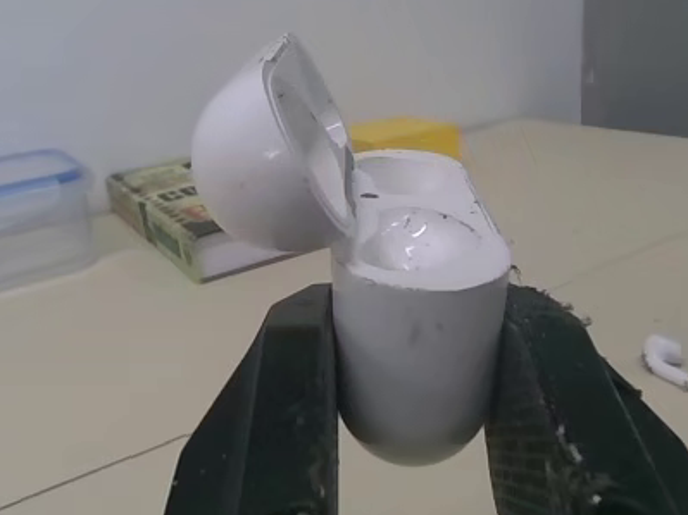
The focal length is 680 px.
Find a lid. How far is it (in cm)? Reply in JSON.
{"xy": [273, 162], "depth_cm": 6.6}
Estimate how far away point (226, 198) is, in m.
0.070
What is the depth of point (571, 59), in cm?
87.4
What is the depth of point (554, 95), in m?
0.873
